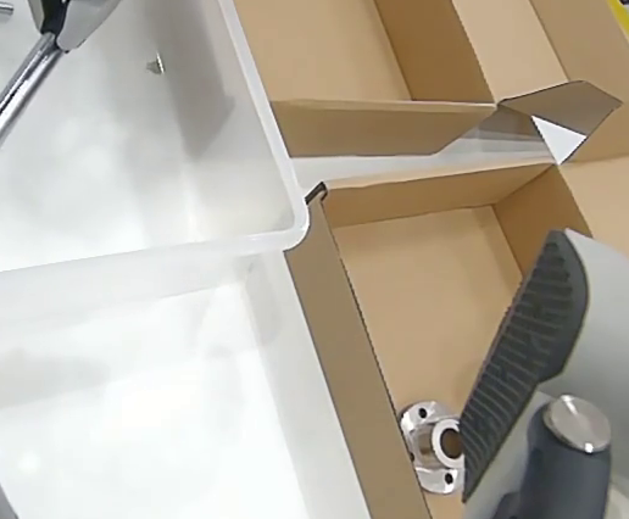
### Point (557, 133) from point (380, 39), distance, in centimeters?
19.3 centimeters

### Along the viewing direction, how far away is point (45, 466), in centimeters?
29.5 centimeters

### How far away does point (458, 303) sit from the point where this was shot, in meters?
0.456 meters

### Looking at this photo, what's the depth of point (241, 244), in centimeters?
29.0 centimeters

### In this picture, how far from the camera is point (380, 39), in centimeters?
50.8 centimeters

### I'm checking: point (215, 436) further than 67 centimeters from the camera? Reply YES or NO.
NO

